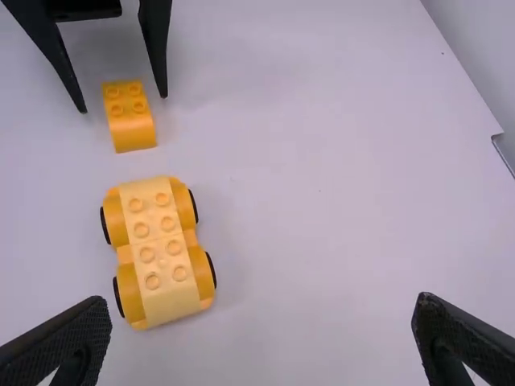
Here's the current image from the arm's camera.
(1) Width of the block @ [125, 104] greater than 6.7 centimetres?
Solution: No
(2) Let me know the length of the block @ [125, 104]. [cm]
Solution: Around 5.3 centimetres, longest side.
